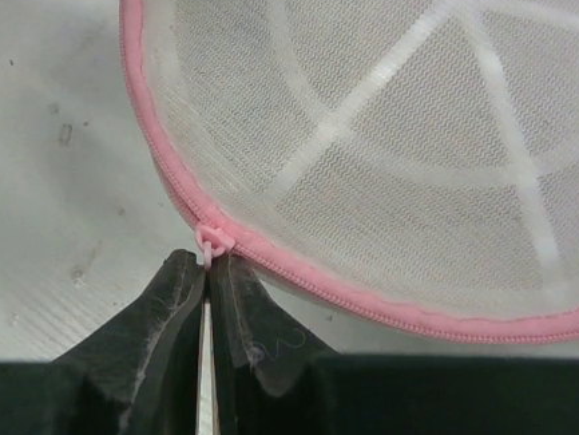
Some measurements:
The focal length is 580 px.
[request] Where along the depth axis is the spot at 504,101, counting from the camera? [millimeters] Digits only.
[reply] 156
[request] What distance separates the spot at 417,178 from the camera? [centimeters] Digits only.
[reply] 15.0
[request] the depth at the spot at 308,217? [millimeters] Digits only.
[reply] 144
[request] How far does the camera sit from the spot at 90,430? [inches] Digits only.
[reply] 1.8
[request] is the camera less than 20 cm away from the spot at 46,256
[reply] no
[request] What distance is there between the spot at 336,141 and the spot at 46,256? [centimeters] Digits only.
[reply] 18.0
